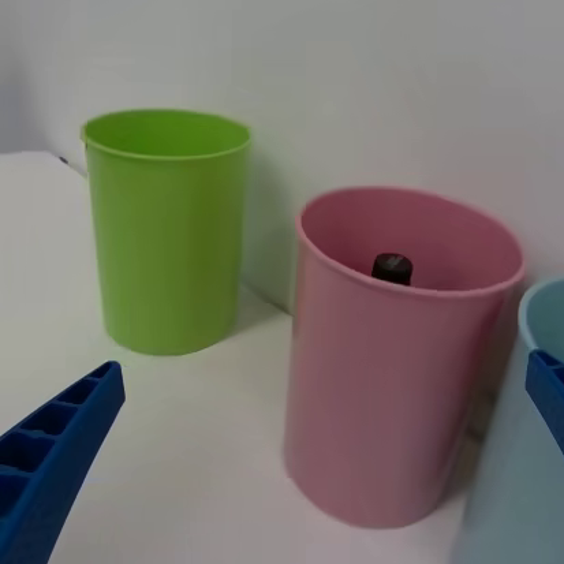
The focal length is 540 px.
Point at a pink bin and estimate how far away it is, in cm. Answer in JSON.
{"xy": [388, 380], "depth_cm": 34.6}
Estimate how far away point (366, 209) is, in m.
0.450
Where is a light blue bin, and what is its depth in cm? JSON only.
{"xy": [548, 545], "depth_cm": 27.6}
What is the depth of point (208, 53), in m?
0.625
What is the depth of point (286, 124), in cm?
57.4
